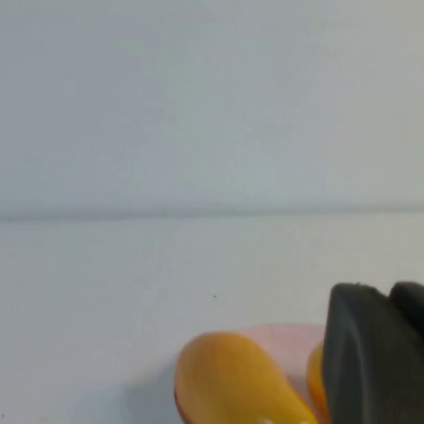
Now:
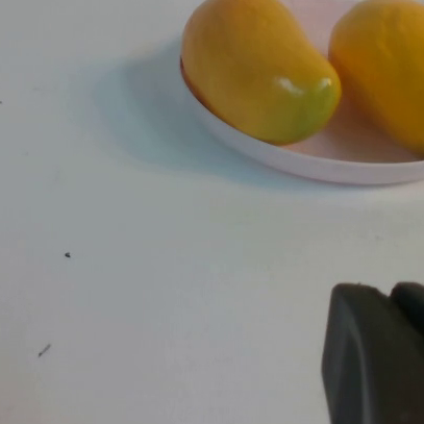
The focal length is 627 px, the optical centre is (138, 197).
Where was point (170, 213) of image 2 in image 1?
out of view
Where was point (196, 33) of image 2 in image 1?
[186, 372]
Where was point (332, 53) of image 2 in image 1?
[309, 383]
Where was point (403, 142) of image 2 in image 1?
out of view
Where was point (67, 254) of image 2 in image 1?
out of view
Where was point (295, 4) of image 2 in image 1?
[274, 329]
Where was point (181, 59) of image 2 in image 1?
[175, 391]
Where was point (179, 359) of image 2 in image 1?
out of view
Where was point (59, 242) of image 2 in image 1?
out of view
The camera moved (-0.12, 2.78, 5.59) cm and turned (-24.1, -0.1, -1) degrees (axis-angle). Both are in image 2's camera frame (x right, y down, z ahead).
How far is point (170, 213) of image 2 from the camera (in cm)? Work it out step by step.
In image 1: out of view, so can't triangulate
Depth by eye ≈ 30.6 cm
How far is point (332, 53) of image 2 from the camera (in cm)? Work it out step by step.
In image 1: (309, 383)
Lens distortion: small
Corrected for the turn = (309, 383) rotated by (24.1, 0.1, 1) degrees = (304, 116)
Parallax in y = 116 - 53 = 63 px
Pixels from centre = 116 - 197 = -81 px
Depth = (focal length * move down - pixels from centre * move ahead) / parallax = (627 * 2.78 - (-81) * 5.59) / 63 = (1743.06 - (-452.79)) / 63 = 2195.85 / 63 = 34.9 cm
